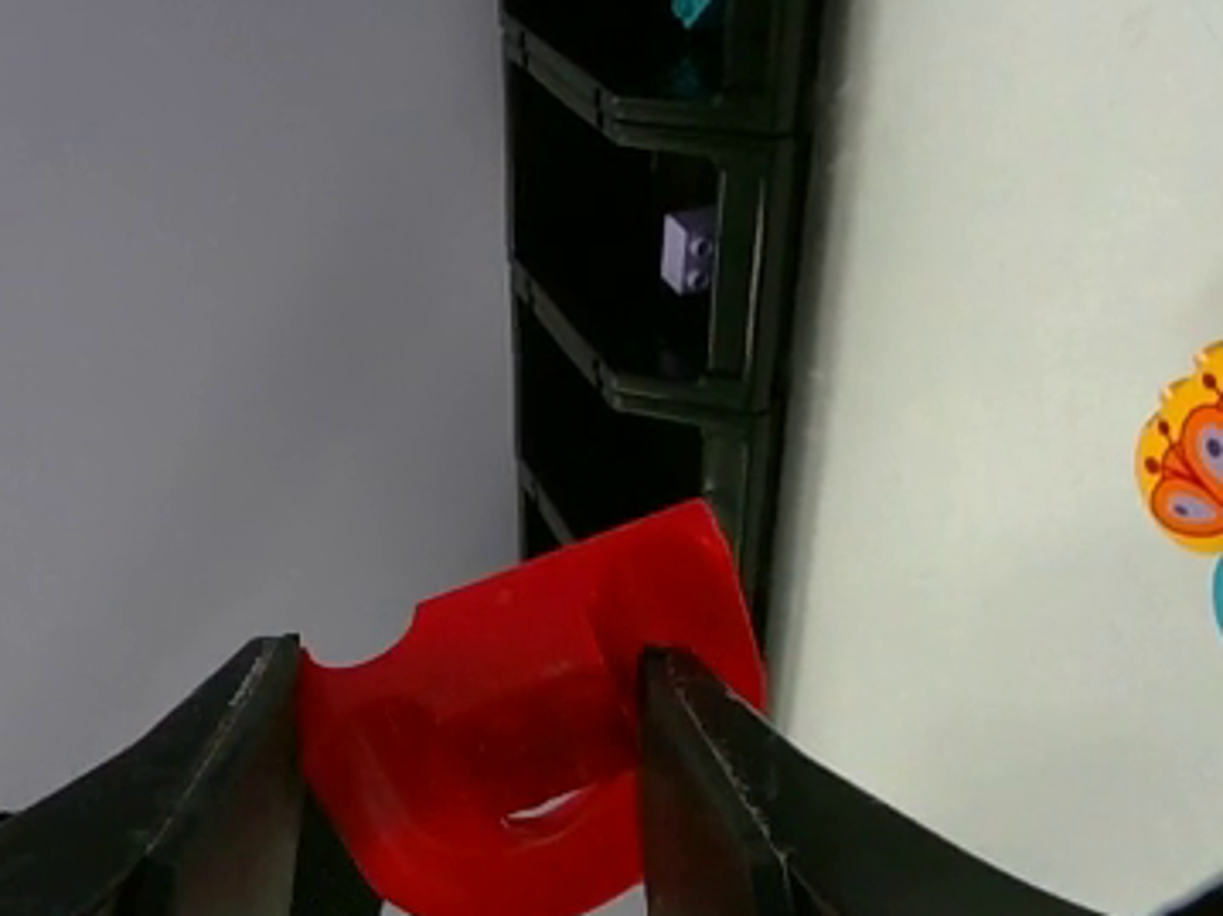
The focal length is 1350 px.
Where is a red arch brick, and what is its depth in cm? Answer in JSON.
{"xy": [516, 757], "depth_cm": 14.2}
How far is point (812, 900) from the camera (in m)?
0.08
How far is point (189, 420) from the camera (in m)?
0.81
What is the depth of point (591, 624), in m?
0.14
